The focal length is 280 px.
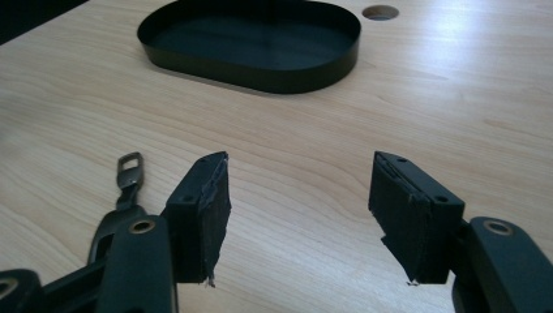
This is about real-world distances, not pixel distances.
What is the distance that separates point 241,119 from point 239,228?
117mm

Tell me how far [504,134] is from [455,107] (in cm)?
4.4

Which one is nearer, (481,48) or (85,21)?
(481,48)

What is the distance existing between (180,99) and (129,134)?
65 mm

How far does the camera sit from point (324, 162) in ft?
0.77

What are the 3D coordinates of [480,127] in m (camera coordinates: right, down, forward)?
(0.176, -0.025, 0.242)

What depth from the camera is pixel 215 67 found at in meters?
0.31

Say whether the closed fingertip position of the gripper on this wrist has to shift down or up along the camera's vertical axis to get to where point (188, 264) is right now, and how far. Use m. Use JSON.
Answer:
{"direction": "down", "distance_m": 0.021}

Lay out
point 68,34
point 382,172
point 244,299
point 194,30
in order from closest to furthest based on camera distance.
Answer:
point 382,172, point 244,299, point 194,30, point 68,34

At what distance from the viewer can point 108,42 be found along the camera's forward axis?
0.42m

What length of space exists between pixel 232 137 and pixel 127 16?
0.38 metres

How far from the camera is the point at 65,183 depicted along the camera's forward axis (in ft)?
0.82

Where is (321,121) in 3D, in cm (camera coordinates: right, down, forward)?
(4.3, -3.2, 26.6)

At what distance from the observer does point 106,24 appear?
18.59 inches

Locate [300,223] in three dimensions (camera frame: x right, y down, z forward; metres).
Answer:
(0.018, 0.048, 0.203)

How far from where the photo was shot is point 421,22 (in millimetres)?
362

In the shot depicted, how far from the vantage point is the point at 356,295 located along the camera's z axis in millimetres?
169

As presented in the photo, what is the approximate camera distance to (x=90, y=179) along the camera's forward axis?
0.825 ft

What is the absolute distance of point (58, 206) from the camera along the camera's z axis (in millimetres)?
236

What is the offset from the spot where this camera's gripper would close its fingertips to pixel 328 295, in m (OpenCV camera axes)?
(0.023, 0.078, 0.059)

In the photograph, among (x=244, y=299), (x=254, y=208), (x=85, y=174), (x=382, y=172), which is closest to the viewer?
(x=382, y=172)

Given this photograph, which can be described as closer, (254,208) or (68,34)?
(254,208)

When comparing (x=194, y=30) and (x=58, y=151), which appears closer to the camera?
(x=58, y=151)

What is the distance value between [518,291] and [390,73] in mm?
288

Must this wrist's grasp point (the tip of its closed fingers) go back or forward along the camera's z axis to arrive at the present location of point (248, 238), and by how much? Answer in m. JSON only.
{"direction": "forward", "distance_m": 0.087}

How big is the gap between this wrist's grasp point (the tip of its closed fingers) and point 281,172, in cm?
12.1

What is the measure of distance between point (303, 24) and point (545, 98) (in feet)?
0.90
